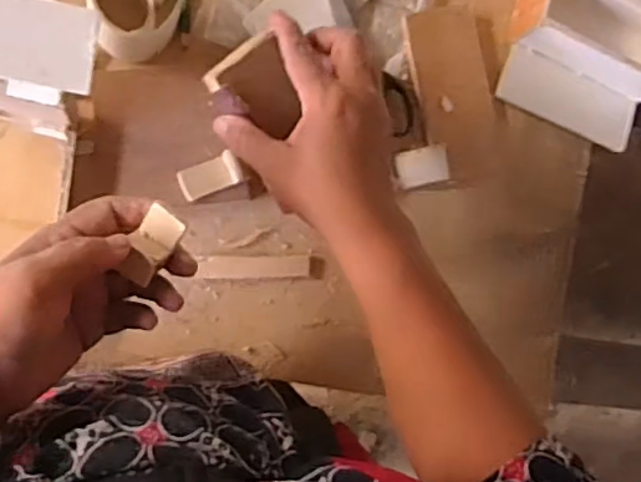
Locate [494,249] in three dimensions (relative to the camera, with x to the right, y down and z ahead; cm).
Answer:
(13.6, 0.8, 58.0)

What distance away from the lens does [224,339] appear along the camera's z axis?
1.682 feet

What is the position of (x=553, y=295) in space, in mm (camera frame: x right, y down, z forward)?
(185, 45, 592)

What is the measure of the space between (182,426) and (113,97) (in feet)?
0.796

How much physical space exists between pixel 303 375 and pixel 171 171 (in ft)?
0.581

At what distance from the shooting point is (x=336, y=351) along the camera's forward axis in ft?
1.743

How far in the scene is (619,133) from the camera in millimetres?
617

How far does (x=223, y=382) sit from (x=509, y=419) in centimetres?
17.5

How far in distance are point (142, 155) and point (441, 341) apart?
0.795ft

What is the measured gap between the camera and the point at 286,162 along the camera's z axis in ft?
1.475

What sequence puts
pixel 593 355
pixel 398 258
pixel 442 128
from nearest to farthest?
pixel 398 258
pixel 442 128
pixel 593 355

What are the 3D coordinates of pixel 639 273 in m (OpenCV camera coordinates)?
(0.667, 0.070, 1.572)

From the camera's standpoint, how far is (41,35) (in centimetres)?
33.6

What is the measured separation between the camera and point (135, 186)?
495 mm

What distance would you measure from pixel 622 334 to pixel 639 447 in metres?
0.246

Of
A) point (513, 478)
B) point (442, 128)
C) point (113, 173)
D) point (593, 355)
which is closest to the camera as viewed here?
point (513, 478)

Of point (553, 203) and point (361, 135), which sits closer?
point (361, 135)

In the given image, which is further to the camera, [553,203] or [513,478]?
[553,203]

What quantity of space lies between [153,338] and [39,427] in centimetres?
13.5

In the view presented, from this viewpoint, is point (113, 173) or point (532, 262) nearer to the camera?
point (113, 173)

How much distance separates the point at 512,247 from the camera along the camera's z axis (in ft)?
1.912

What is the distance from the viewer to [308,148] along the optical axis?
0.443 metres

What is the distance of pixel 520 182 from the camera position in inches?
23.07
